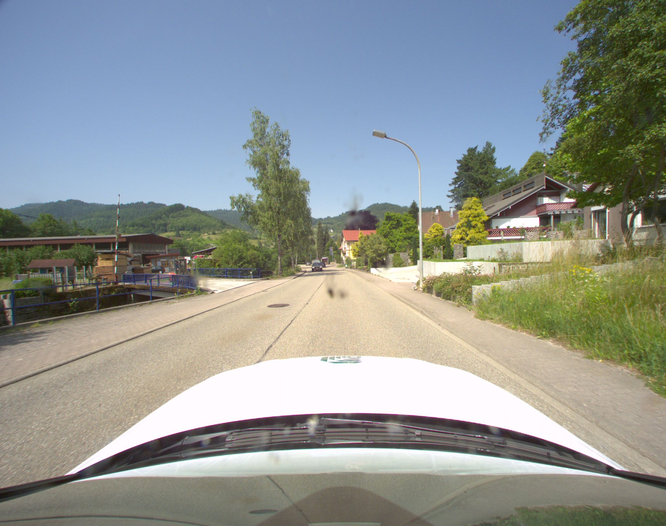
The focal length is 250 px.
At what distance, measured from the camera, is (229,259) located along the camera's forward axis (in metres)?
36.0

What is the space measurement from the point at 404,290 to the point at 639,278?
7.98m

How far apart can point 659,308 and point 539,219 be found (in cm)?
3373

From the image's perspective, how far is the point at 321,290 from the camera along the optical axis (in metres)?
13.5

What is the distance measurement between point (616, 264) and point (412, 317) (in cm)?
538

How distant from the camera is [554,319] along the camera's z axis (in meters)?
4.55

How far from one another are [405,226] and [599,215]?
2186 centimetres

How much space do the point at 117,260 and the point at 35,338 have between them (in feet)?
84.6

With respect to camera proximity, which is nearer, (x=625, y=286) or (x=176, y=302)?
(x=625, y=286)

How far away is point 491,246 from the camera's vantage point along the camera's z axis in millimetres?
21372

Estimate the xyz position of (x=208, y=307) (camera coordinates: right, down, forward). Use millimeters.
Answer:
(-4996, 1735, 9648)

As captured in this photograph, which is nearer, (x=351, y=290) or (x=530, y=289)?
(x=530, y=289)

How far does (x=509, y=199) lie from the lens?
3307 centimetres

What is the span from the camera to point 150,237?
7016 cm

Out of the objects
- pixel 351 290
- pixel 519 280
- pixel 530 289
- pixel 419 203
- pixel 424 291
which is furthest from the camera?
pixel 351 290

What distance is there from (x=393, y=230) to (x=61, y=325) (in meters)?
36.6

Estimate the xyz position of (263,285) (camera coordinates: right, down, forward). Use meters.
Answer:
(-5.44, 1.76, 18.27)

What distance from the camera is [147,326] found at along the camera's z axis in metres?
6.60

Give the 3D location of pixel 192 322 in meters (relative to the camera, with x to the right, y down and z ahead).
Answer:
(-4.05, 1.69, 6.96)

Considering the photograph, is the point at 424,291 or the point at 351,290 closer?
the point at 424,291

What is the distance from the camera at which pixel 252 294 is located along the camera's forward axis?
1307cm

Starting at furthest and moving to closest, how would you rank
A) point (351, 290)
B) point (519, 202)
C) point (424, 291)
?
point (519, 202) > point (351, 290) > point (424, 291)

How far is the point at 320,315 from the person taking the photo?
7.29 m
